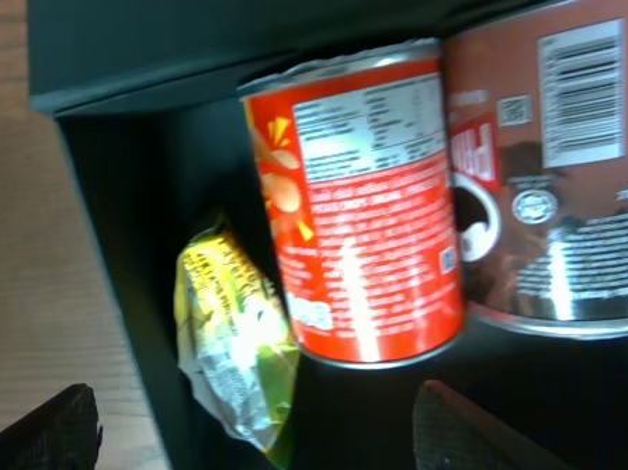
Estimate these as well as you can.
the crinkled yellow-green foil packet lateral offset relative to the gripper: 0.6 centimetres to the left
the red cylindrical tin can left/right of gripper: right
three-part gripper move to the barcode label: 9.2 centimetres to the right, then 4.2 centimetres up, then 5.8 centimetres forward
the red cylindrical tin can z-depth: 14.0 centimetres
